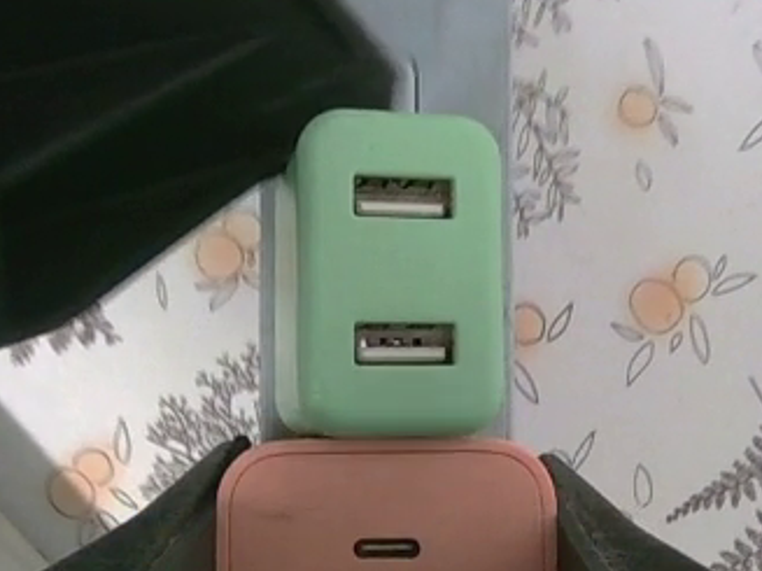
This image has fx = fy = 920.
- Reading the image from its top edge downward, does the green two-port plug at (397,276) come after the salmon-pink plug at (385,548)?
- No.
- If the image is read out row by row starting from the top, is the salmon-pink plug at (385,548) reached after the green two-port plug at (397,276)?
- Yes.
